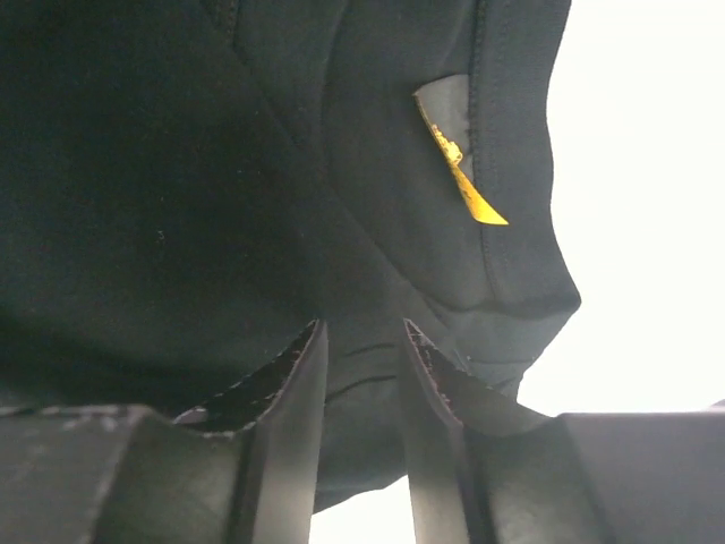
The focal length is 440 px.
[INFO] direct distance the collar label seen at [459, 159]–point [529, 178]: 1.3 inches
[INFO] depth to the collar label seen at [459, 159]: 5.8 inches
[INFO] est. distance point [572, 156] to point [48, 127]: 6.5 inches
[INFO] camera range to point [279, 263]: 5.7 inches
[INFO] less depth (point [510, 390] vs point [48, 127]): point [48, 127]
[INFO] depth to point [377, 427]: 7.7 inches
